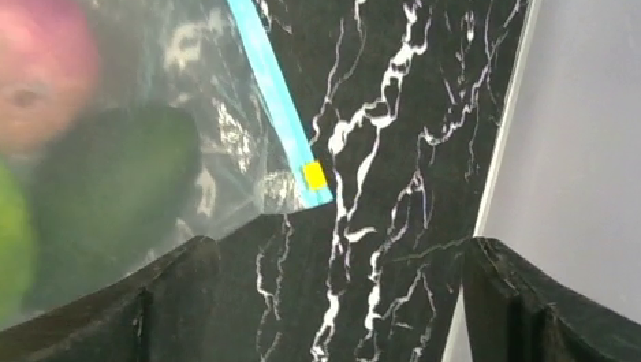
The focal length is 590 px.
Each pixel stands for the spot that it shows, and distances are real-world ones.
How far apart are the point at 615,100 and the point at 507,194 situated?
10.6cm

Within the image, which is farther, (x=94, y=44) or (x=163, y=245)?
(x=163, y=245)

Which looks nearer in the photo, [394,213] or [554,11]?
[394,213]

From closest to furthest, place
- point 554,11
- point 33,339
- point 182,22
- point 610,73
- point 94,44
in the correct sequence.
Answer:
1. point 33,339
2. point 94,44
3. point 182,22
4. point 610,73
5. point 554,11

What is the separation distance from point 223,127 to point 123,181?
0.058 meters

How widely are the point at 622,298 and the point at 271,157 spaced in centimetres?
25.3

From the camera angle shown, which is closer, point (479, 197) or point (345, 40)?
point (345, 40)

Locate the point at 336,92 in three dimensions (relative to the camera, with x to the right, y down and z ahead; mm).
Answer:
(11, -53, 355)

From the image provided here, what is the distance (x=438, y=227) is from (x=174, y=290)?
317 mm

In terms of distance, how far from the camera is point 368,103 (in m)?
0.368

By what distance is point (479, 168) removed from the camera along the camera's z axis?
0.431 metres

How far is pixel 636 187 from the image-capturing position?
1.286ft

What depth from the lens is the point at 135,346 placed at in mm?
99

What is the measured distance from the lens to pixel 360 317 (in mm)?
387

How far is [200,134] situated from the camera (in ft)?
1.021

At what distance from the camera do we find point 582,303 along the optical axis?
96 millimetres

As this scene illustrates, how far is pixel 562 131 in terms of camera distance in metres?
0.448

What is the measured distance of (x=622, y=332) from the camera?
0.267 ft

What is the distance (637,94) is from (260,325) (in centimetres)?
30.5

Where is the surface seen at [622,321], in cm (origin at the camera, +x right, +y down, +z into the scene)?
(4.7, 2.2, 8.7)

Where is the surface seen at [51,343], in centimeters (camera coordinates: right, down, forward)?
(-3.7, 2.2, 8.5)

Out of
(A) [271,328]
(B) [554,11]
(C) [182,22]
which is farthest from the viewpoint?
(B) [554,11]

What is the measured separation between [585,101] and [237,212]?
0.925 ft
